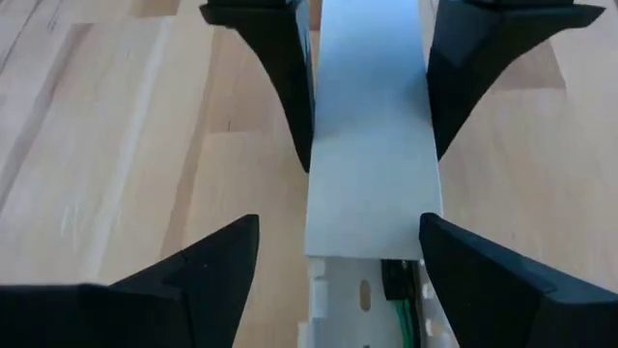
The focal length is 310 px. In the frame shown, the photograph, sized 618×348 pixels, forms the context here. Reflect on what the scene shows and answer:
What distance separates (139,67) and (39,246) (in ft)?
0.339

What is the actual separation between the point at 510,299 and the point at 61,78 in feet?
0.759

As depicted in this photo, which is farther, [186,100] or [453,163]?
[186,100]

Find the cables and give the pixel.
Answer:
[396, 291]

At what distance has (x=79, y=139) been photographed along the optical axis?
0.162 meters

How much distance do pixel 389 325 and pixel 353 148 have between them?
2.64 inches

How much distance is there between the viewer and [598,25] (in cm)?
14.7

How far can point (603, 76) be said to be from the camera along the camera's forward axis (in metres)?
0.138

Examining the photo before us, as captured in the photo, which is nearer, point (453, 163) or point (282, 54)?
point (282, 54)

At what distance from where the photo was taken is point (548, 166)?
5.06 inches

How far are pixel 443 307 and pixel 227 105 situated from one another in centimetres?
12.9

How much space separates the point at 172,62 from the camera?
171mm

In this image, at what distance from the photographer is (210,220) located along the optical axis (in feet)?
0.458

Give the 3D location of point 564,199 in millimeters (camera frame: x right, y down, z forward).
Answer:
(101, 9, 124)

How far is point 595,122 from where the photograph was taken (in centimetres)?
13.2

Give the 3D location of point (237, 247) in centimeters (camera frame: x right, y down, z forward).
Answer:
(-2.0, 1.9, 8.3)

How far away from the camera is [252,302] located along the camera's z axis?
12.7 centimetres

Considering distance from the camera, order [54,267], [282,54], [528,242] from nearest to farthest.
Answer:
[282,54] < [528,242] < [54,267]
